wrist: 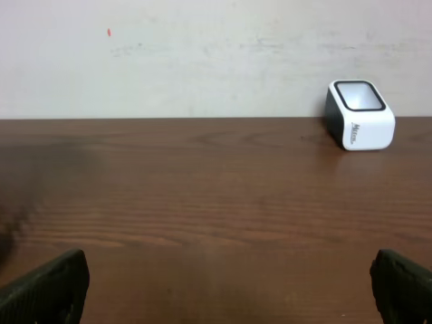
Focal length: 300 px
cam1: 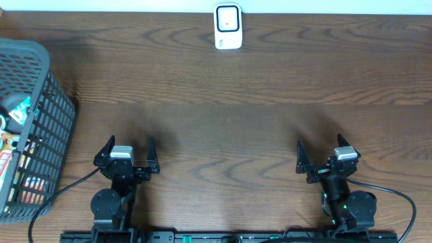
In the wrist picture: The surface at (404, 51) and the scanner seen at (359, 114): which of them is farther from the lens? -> The surface at (404, 51)
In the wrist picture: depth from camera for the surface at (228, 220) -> 351 millimeters
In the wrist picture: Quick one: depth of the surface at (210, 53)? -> 546 millimeters
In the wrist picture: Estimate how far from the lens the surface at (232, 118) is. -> 610 millimeters
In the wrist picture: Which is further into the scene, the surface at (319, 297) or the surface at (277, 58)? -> The surface at (277, 58)
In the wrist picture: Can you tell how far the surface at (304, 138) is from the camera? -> 528 millimeters
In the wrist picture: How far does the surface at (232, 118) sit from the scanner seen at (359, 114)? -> 248 millimeters
